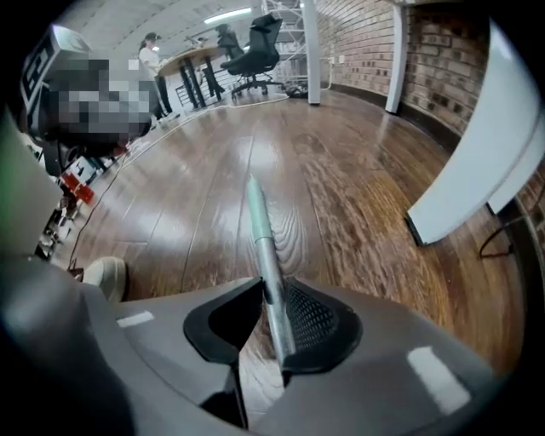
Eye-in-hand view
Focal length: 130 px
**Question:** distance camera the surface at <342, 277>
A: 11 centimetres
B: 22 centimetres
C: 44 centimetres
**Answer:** A

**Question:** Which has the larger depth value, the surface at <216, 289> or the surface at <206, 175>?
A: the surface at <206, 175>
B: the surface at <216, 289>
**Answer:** A

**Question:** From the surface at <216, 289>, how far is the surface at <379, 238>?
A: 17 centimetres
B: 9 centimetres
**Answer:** A

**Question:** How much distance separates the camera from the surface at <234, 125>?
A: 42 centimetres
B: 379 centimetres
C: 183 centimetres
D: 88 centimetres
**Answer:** A

